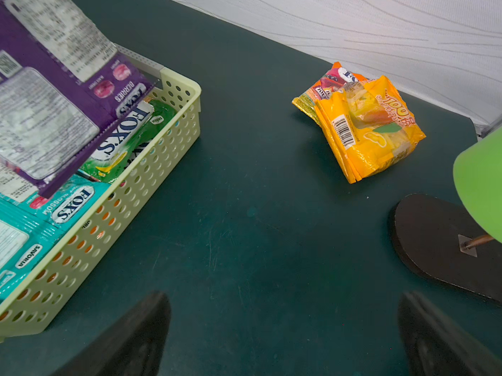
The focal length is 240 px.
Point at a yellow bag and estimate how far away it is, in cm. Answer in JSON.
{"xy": [373, 132], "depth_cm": 37.1}
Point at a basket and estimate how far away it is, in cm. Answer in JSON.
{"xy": [35, 301], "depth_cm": 20.3}
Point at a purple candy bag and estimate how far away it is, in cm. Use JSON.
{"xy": [40, 88], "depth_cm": 19.7}
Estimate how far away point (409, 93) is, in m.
0.547
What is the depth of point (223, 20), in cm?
57.4
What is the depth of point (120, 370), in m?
0.069
